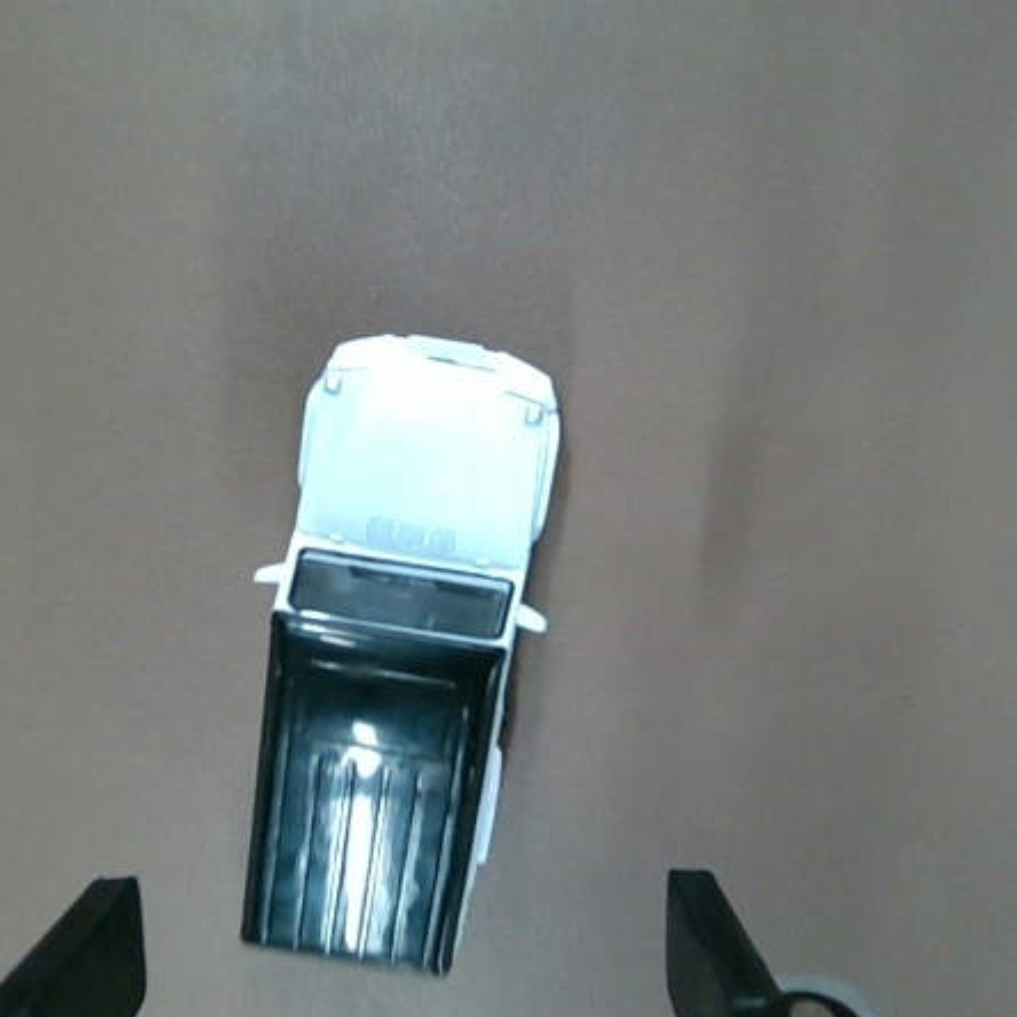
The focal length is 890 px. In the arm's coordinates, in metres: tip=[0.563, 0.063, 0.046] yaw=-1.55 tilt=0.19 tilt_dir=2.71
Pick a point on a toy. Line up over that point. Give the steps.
Toy: at (429, 440)
Going straight down, the gripper lands at: (414, 871)
Error right in the image ≈ 0.002 m
Error up in the image ≈ 0.081 m
Image right, in the arm's axes = (cos(yaw), sin(yaw)) = (cos(-1.55), sin(-1.55)) = (0.021, -1.000)
Image up, in the arm's axes = (-sin(yaw), cos(yaw)) = (1.000, 0.021)
Move = error right × image right + error up × image up = 0.002 × (0.021, -1.000) + 0.081 × (1.000, 0.021) = (0.081, 0.000) m
Goal = tip + move = (0.563, 0.063) + (0.081, 0.000) = (0.644, 0.063) m
Length of the move = √(0.081² + 0.000²) = 0.081 m
Lined up to begin with (within 0.02 m)? 0.081 ≥ 0.02, so no
